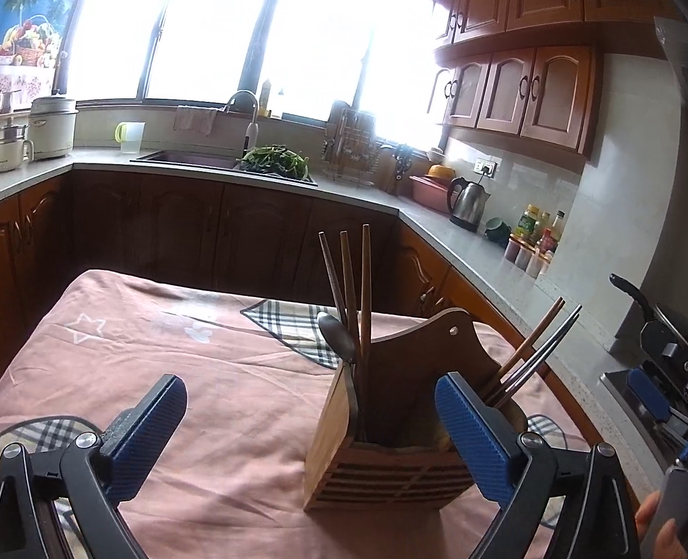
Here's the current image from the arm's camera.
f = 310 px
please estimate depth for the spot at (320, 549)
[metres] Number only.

0.18

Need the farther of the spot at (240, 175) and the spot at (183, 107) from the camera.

spot at (183, 107)

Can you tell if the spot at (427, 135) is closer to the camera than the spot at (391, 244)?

no

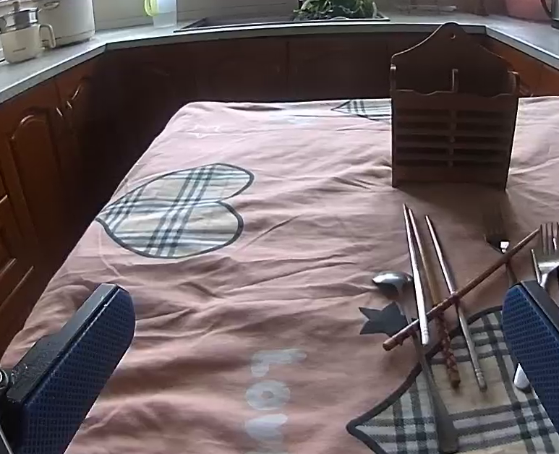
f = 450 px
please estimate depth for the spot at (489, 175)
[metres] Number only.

0.48

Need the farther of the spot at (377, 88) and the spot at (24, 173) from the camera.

spot at (377, 88)

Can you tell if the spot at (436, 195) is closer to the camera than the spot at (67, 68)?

yes

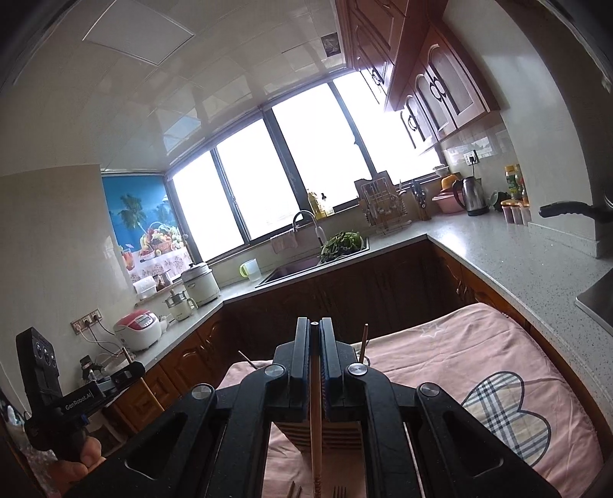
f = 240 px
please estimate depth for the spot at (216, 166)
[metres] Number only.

2.15

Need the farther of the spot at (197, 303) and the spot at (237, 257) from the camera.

spot at (237, 257)

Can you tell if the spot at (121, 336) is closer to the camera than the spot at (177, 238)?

yes

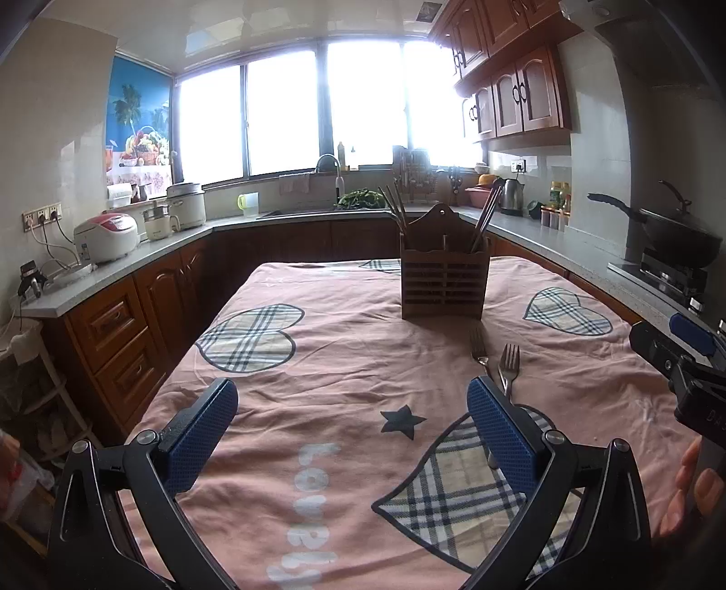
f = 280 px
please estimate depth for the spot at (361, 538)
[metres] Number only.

0.15

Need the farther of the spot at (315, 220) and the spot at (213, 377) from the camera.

spot at (315, 220)

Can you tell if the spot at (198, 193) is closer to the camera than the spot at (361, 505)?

no

